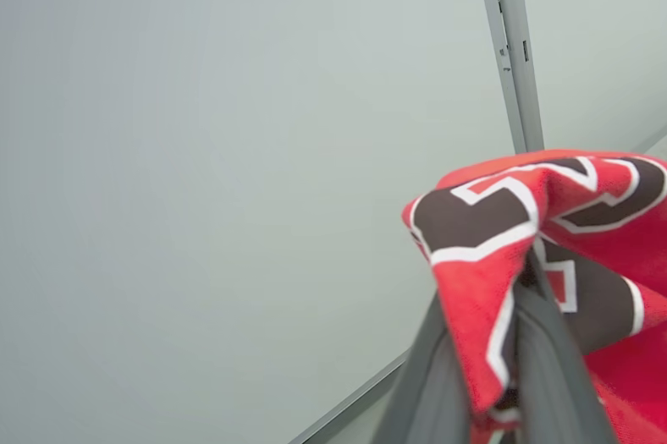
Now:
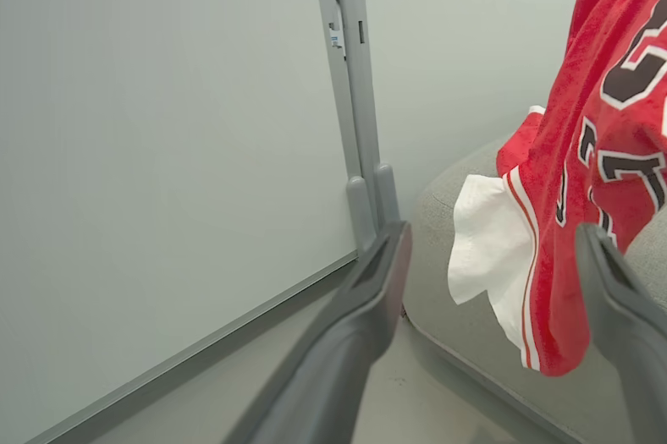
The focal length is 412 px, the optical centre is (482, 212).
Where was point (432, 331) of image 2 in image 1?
hidden
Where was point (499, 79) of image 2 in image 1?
[651, 62]
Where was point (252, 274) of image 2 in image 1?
hidden
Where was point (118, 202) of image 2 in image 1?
[357, 235]
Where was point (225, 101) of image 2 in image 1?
[424, 139]
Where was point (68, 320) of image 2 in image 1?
[329, 331]
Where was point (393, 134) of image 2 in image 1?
[555, 139]
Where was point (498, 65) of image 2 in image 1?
[649, 48]
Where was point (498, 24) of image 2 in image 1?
[647, 6]
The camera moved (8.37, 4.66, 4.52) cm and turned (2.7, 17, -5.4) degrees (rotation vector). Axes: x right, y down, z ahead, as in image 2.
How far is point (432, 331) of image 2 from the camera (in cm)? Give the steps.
Match in image 1: hidden, so can't triangulate
Depth by eye ≈ 59.4 cm
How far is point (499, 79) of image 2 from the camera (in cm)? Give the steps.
Match in image 1: (651, 62)
Lens distortion: small
Without the rotation = (651, 62) rotated by (-2.7, -17, 5.4) degrees = (530, 103)
Shift in x = 530 - 499 = 31 px
Pixels from centre = 530 - 482 = 48 px
Depth = (focal length × move right - pixels from centre × move ahead) / shift = (412 × 8.37 - 48 × 4.52) / 31 = (3448.44 - 216.96) / 31 = 3231.48 / 31 = 104.2 cm
